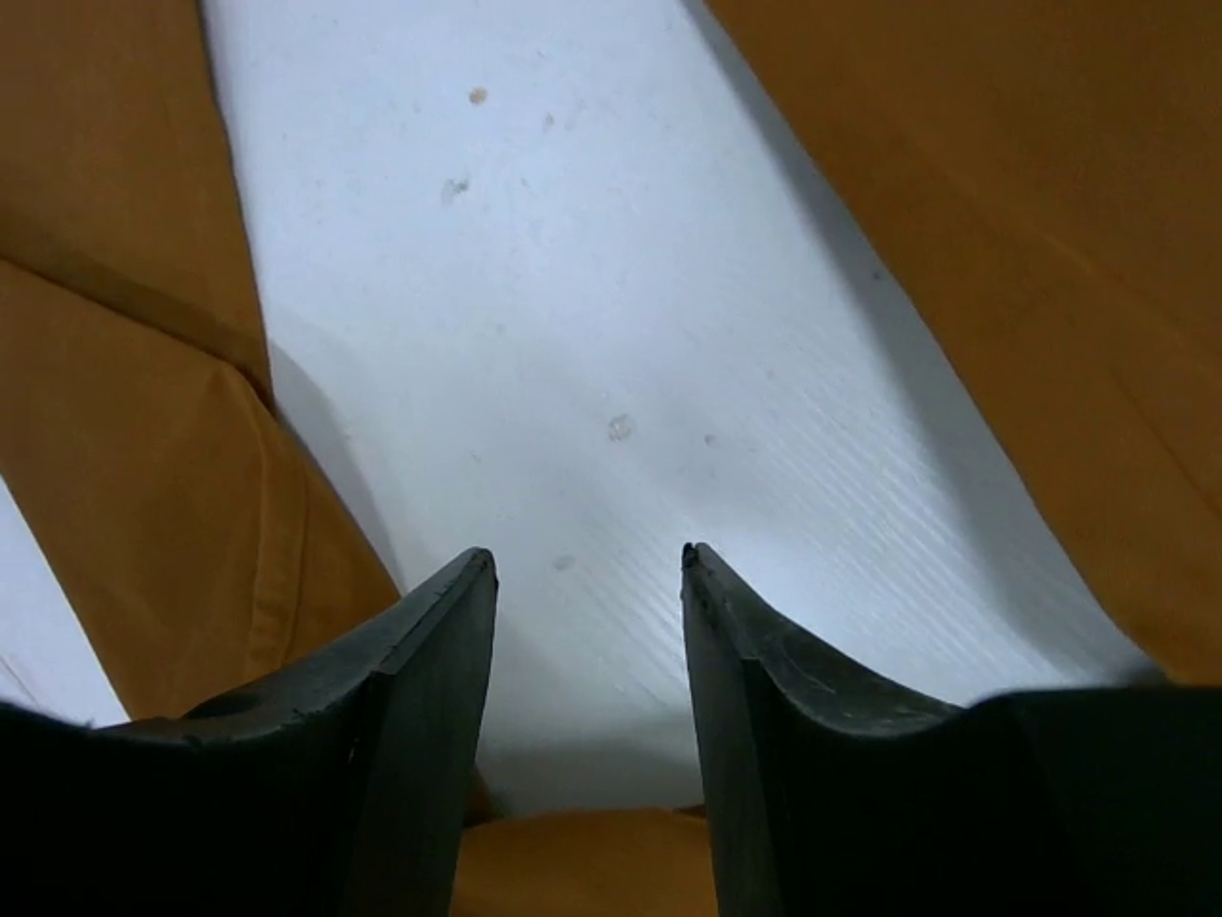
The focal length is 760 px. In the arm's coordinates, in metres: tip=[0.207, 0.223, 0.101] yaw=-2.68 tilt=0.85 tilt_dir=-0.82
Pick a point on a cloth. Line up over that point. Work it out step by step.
Cloth: pixel (1020, 151)
Spot straight below the gripper: (678, 512)
Error right in the image ≈ 0.086 m
Error up in the image ≈ 0.090 m
Image right, in the arm's axes = (cos(yaw), sin(yaw)) = (cos(-2.68), sin(-2.68)) = (-0.895, -0.445)
Image up, in the arm's axes = (-sin(yaw), cos(yaw)) = (0.445, -0.895)
Move = error right × image right + error up × image up = 0.086 × (-0.895, -0.445) + 0.090 × (0.445, -0.895) = (-0.037, -0.119) m
Target = tip + move = (0.207, 0.223) + (-0.037, -0.119) = (0.170, 0.104) m
Length of the move = √((-0.037)² + (-0.119)²) = 0.125 m
Already lined up (within 0.02 m)? 0.125 ≥ 0.02, so no
